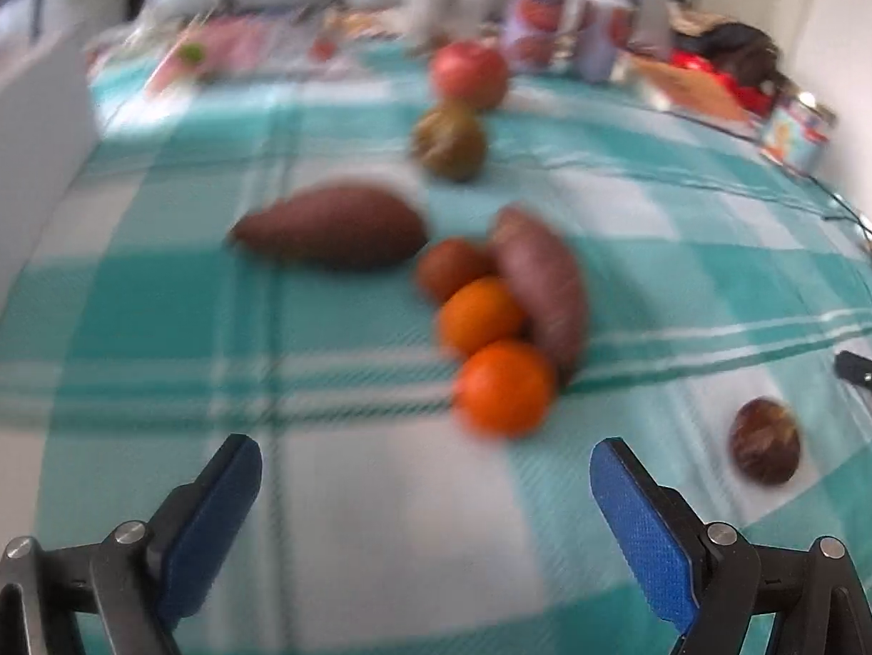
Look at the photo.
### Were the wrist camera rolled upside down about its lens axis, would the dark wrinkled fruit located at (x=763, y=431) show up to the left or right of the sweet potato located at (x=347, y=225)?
left

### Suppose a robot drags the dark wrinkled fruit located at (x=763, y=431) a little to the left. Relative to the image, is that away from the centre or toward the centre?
toward the centre

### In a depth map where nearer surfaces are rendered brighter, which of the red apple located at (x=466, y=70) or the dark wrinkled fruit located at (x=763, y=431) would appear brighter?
the dark wrinkled fruit

